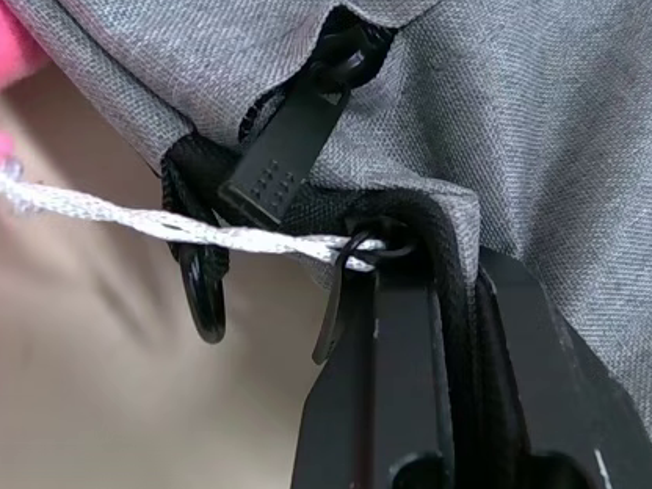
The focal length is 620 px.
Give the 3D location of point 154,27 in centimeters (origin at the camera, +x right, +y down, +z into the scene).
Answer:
(-2.3, -3.0, 8.6)

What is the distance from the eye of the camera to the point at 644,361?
3.59 inches

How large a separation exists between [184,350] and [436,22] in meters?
0.069

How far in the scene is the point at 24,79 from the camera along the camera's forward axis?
109 millimetres

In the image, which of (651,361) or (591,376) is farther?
(651,361)

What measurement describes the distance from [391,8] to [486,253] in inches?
1.62

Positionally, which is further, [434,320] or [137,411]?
[137,411]

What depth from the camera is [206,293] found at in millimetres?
89

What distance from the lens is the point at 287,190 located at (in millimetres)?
81

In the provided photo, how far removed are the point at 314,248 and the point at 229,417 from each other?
43mm

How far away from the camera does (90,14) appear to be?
84 mm

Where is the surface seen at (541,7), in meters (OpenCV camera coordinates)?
(0.037, -0.041, 0.101)

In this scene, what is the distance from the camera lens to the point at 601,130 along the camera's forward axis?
0.099 meters

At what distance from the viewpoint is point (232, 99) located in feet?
0.277

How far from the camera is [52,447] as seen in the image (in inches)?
3.95

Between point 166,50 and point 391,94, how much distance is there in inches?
1.33

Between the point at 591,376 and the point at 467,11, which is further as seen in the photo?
the point at 467,11

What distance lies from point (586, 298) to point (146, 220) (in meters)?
0.064

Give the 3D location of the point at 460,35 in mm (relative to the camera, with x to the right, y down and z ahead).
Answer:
(21, -33, 95)

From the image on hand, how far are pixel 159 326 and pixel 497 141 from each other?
6.5 centimetres

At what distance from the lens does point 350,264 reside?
0.265 ft
